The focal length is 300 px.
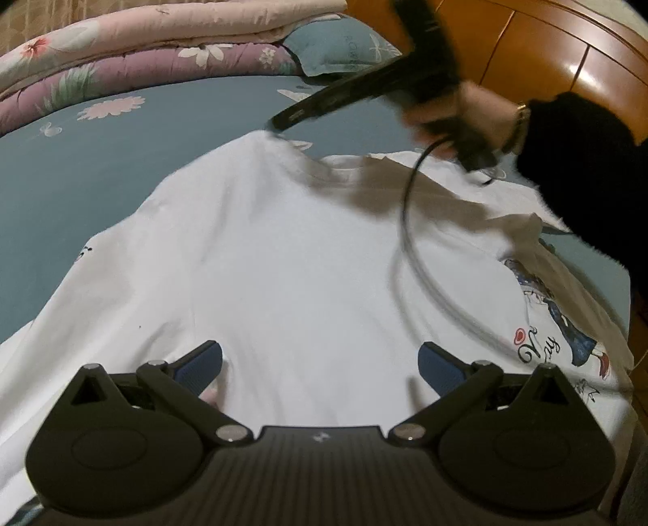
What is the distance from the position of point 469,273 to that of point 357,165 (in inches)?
6.93

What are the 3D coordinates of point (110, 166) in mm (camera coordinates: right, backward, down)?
(-240, -267, -122)

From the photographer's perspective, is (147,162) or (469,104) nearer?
(469,104)

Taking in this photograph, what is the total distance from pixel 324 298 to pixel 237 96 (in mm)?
475

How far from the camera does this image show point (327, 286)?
206 mm

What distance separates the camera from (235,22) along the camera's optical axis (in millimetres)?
528

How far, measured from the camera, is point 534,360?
0.629ft

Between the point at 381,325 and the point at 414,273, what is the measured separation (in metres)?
0.06

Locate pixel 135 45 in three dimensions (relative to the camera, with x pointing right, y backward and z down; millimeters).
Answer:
(-415, -429, -511)

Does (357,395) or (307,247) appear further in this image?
(307,247)

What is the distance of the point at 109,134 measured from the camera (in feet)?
1.06

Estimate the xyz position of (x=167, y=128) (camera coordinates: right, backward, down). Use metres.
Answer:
(-0.215, -0.348, -0.202)

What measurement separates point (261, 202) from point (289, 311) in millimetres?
114

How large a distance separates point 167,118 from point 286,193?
0.28 m

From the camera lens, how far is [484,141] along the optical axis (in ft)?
0.74

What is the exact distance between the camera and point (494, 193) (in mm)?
384

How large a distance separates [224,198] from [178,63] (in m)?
0.55

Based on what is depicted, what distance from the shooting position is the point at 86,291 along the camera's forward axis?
0.485 ft

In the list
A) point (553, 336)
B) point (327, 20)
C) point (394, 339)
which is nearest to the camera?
point (394, 339)

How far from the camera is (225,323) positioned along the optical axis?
167 mm

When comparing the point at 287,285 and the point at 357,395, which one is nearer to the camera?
the point at 357,395

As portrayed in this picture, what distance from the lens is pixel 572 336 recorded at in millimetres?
225

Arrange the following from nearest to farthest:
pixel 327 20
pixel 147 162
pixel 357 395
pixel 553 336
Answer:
1. pixel 357 395
2. pixel 553 336
3. pixel 147 162
4. pixel 327 20
